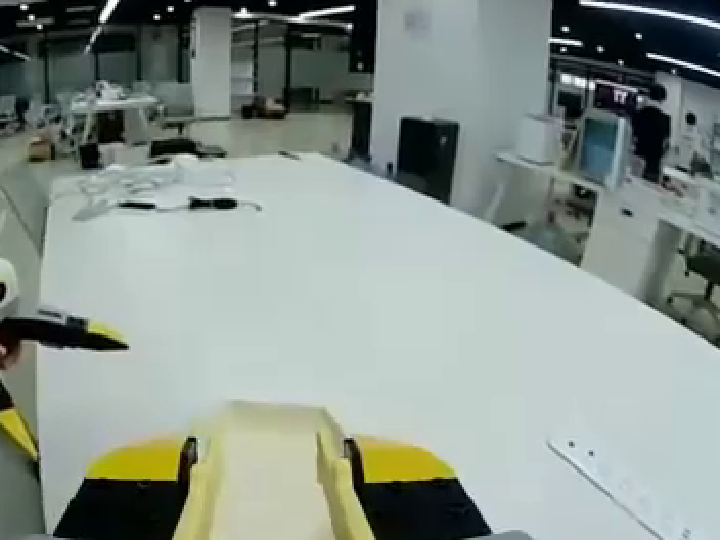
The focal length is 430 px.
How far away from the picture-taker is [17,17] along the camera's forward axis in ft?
13.525

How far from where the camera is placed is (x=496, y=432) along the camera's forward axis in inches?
20.78

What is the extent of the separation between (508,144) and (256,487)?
3097 mm

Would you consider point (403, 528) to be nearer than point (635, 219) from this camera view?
Yes

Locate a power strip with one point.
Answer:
[624, 496]

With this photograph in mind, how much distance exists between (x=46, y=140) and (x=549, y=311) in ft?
19.549

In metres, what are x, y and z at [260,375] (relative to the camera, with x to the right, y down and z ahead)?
(-0.134, 0.148, 0.578)

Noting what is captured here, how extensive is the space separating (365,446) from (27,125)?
280.59 inches

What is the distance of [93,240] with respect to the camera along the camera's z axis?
89.3cm

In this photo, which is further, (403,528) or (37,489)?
(37,489)

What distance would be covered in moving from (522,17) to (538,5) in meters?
0.282

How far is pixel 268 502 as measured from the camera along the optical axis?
1.291ft

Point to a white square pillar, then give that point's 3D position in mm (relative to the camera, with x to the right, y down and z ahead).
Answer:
[457,46], at (725, -1495, 2629)

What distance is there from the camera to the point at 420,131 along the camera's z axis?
9.142 feet

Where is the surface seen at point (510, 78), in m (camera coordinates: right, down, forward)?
(1.154, -1.351, 2.814)

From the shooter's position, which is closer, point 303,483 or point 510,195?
point 303,483

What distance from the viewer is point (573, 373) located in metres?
0.657

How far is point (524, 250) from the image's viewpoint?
1134mm

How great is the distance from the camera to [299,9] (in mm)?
5333
